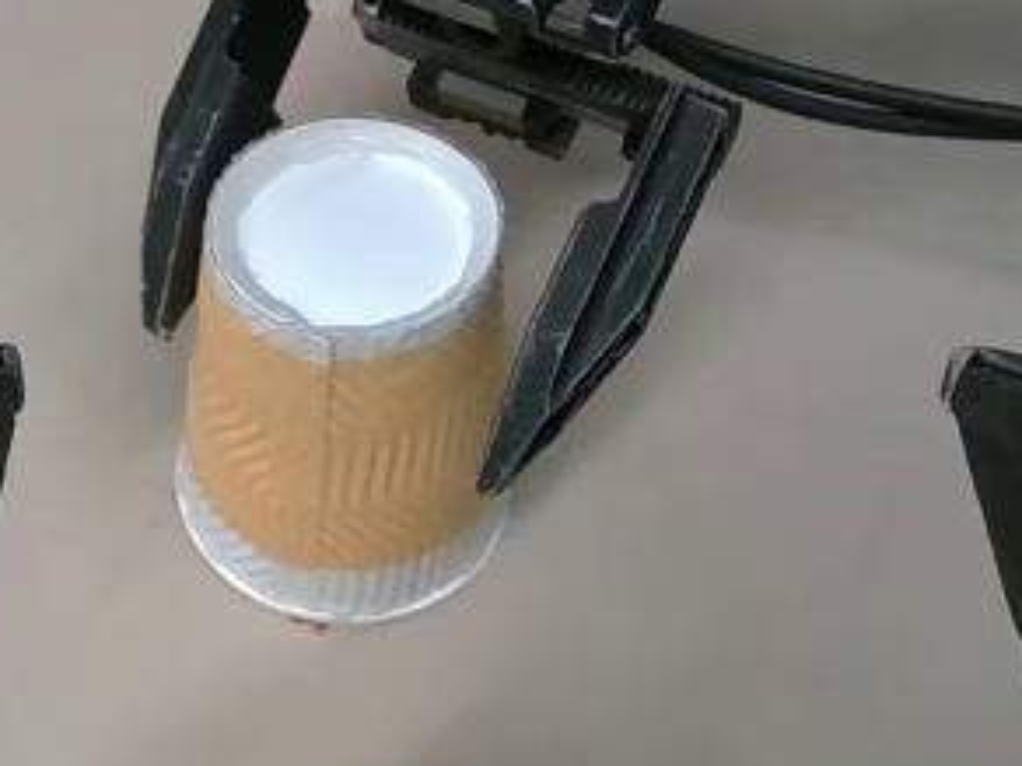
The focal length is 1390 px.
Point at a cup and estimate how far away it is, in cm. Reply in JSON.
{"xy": [344, 389], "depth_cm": 23.5}
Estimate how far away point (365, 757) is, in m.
0.257
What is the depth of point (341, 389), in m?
0.235
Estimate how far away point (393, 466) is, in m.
0.251
